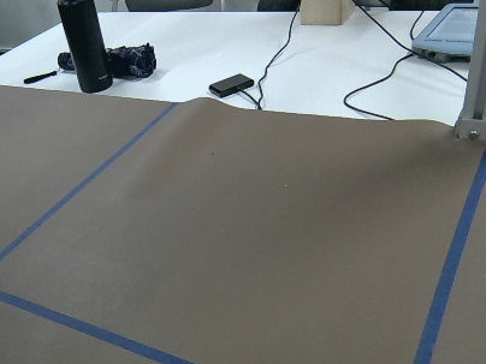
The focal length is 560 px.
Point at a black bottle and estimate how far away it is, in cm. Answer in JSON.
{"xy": [76, 7], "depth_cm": 104.4}
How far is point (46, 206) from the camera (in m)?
0.64
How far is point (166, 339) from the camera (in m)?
0.44
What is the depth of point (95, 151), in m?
0.72
